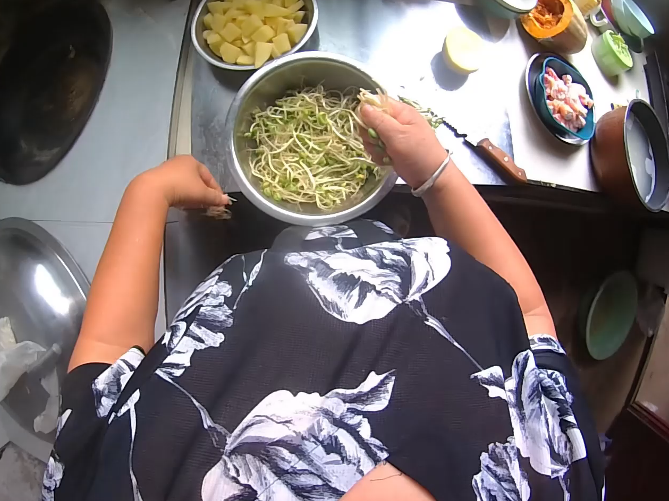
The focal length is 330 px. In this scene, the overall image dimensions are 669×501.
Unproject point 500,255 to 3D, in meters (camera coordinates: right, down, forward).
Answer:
(0.176, 0.006, 0.315)

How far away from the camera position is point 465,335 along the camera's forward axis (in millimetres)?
211

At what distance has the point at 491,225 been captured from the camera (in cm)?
32.1

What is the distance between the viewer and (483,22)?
19.20 inches

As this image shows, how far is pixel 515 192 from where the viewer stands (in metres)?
1.293

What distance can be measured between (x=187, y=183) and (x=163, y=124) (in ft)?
0.745

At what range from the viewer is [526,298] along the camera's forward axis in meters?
0.308

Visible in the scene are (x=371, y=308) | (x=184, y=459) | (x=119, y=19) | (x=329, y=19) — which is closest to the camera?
(x=184, y=459)

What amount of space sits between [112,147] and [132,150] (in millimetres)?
47

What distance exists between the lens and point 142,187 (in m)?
0.302

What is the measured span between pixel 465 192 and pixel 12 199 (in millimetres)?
846

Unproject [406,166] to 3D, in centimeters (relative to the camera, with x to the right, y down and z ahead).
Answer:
(7.4, -8.4, 31.8)

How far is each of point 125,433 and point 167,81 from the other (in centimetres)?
54.7

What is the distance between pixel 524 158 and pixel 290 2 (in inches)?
20.36

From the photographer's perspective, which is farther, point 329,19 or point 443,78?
point 329,19

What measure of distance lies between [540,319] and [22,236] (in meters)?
0.866

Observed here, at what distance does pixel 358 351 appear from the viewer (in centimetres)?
19.6

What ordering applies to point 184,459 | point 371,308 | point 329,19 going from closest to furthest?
point 184,459 < point 371,308 < point 329,19

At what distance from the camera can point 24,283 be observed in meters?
0.400

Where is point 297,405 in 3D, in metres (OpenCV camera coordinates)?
(-0.019, 0.088, 0.171)

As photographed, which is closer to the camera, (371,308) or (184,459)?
(184,459)

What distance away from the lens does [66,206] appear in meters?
0.460
